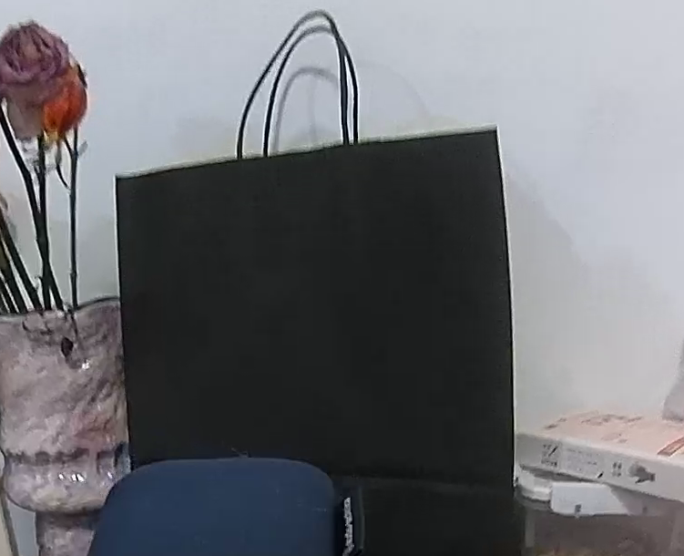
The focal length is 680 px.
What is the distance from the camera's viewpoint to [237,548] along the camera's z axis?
0.122m

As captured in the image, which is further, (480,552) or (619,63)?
(619,63)

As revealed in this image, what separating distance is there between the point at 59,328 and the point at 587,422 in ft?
1.172

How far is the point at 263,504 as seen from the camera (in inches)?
5.46

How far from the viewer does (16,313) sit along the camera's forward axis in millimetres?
437

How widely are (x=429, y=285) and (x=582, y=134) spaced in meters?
0.193

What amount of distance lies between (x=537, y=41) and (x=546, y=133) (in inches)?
2.78

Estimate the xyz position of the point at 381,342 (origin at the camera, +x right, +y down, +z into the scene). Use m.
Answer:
(0.022, 0.036, 0.388)

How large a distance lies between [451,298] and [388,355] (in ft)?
0.163

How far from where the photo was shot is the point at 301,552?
125 millimetres

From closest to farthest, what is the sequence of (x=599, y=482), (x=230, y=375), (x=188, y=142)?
(x=599, y=482) → (x=230, y=375) → (x=188, y=142)

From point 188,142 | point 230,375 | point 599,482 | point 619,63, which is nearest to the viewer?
point 599,482

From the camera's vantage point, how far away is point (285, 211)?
0.406 meters

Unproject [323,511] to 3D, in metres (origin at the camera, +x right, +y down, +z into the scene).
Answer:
(-0.003, 0.051, 0.144)

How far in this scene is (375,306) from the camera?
389mm

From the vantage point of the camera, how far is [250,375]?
412mm

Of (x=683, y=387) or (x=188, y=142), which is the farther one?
(x=188, y=142)

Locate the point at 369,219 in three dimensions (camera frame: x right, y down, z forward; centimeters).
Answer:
(1.6, -3.4, 39.0)

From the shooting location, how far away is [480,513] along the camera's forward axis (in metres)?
0.372

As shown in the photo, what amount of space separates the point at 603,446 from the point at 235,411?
8.93 inches

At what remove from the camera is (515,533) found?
372 millimetres

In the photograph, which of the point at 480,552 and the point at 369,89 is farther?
the point at 369,89

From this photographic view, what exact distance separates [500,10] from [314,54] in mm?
146
